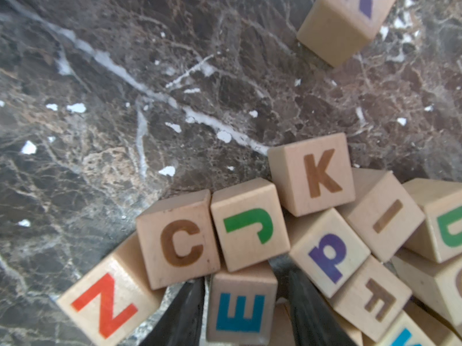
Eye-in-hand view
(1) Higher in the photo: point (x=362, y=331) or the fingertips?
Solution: the fingertips
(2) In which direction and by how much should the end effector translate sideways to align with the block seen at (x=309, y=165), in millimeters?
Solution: right: 29
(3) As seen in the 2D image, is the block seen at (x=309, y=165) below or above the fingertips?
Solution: above
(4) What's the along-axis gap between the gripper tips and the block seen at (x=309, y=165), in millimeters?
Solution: 14
